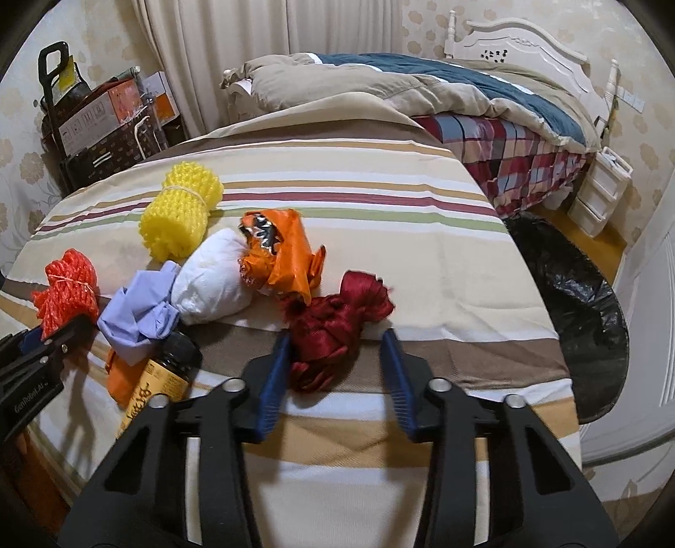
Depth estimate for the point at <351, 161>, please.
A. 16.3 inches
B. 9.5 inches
B

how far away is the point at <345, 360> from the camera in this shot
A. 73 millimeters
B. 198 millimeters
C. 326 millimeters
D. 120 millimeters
D

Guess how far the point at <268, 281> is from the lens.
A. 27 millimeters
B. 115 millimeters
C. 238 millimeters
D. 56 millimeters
B

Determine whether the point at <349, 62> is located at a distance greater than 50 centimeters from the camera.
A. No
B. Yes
B

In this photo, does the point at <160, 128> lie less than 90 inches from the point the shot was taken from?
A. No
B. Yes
B

